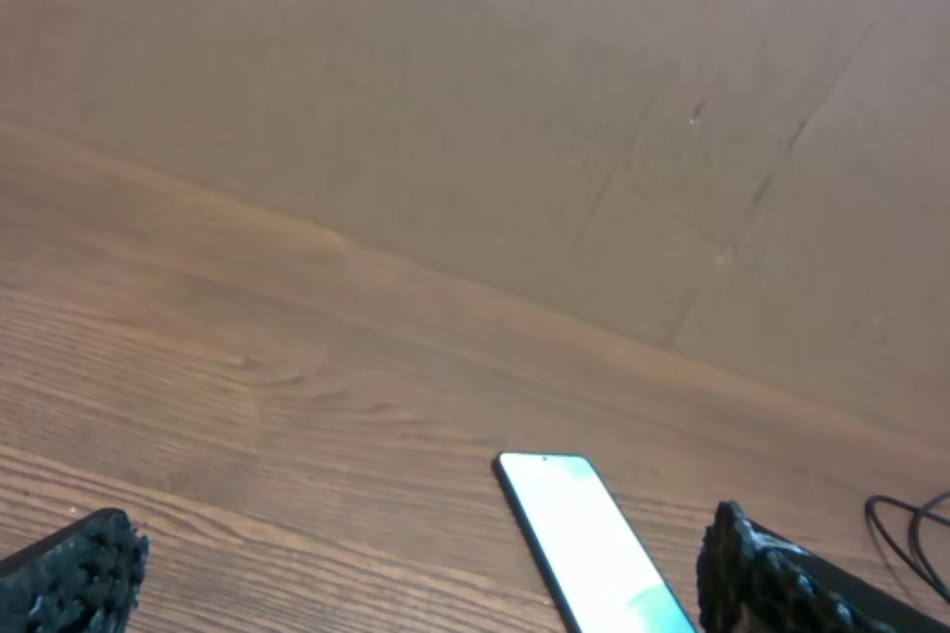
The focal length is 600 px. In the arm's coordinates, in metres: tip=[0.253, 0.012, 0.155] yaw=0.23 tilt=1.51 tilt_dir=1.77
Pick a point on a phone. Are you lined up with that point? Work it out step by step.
Phone: pixel (624, 615)
Spot straight below the gripper: below the picture
Offset right in the picture ≈ 0.171 m
Offset up in the picture ≈ 0.129 m
Picture right, in the arm's axes = (cos(yaw), sin(yaw)) = (cos(0.23), sin(0.23)) = (0.974, 0.228)
Picture up, in the arm's axes = (-sin(yaw), cos(yaw)) = (-0.228, 0.974)
Move = offset right × picture right + offset up × picture up = 0.171 × (0.974, 0.228) + 0.129 × (-0.228, 0.974) = (0.137, 0.165) m
Goal = tip + move = (0.253, 0.012) + (0.137, 0.165) = (0.390, 0.177) m
Distance to move = √(0.137² + 0.165²) = 0.214 m
Lined up (within 0.02 m)? 0.214 ≥ 0.02, so no
